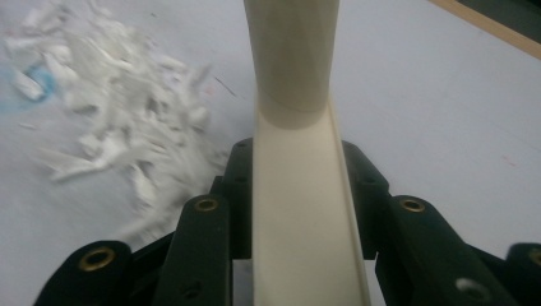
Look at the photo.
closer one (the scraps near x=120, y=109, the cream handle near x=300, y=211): The cream handle
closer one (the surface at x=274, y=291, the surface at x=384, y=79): The surface at x=274, y=291
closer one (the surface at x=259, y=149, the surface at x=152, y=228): The surface at x=259, y=149
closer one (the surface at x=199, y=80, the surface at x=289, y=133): The surface at x=289, y=133
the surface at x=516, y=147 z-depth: 21.9 centimetres
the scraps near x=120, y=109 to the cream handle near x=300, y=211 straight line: 14.5 centimetres
